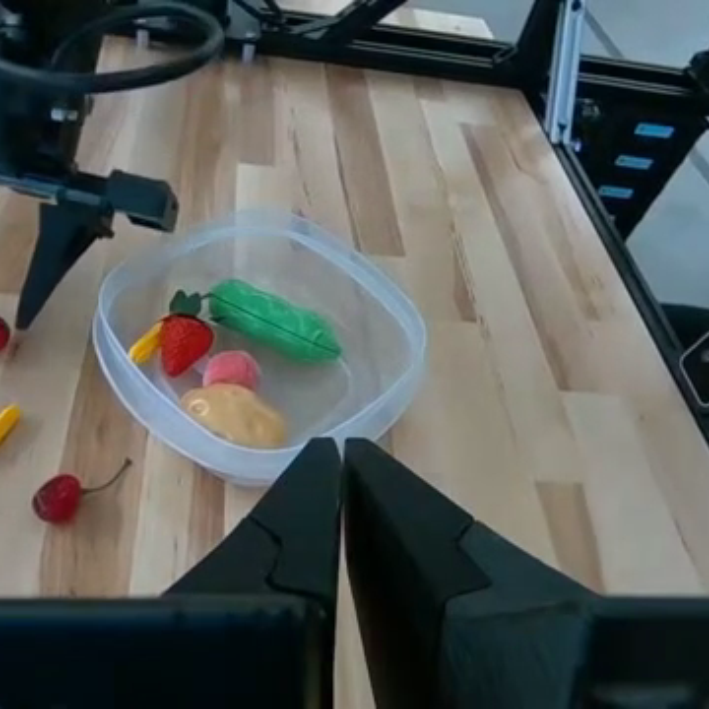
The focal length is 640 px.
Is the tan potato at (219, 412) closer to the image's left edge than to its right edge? yes
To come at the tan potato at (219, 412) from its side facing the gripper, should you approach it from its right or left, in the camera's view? right
